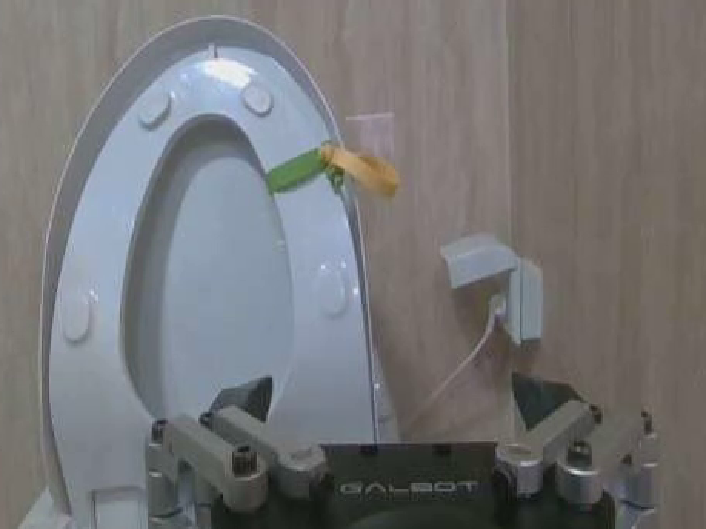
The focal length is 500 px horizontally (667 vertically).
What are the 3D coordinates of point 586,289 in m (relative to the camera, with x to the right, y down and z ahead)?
(0.315, 0.025, 0.655)

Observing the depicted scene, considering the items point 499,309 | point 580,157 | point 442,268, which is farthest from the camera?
point 442,268

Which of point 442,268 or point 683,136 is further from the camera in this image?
point 442,268

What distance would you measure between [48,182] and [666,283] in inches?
37.71

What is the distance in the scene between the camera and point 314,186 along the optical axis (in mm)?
597

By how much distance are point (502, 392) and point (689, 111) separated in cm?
59.7

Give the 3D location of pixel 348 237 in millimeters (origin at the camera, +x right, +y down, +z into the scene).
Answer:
(-5, -24, 586)

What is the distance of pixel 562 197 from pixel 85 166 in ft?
2.096

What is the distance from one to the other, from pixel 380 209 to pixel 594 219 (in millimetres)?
402

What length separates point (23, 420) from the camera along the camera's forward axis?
92.9 cm

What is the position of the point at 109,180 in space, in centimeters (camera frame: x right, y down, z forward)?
(-29.3, -7.6, 60.9)

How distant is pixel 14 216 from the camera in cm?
90.4

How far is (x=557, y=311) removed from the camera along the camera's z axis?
0.747 m

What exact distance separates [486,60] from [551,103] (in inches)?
8.09

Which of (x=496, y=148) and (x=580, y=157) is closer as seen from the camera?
(x=580, y=157)

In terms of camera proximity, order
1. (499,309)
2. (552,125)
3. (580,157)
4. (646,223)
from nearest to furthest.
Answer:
(646,223) → (580,157) → (552,125) → (499,309)

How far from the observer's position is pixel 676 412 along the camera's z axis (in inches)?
19.01

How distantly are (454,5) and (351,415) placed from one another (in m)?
0.603

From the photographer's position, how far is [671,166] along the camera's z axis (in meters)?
0.467

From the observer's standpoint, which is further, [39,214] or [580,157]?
[39,214]

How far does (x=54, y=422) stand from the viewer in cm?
58.5

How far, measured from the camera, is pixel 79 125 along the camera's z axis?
887mm

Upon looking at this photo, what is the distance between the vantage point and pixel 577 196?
66.3cm
